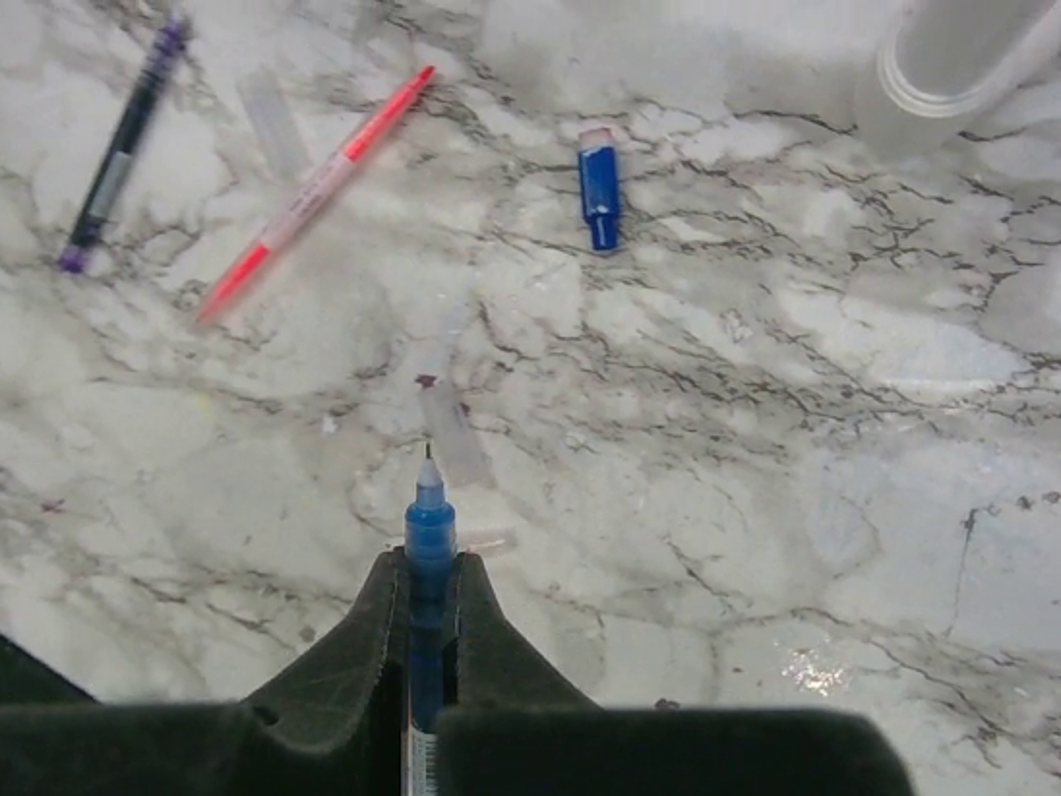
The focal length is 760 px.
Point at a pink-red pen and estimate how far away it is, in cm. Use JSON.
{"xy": [330, 179], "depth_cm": 29.2}
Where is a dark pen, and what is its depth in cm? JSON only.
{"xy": [169, 39], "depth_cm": 31.1}
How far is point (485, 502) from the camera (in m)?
0.295
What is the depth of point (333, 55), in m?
0.294
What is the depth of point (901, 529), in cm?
25.3
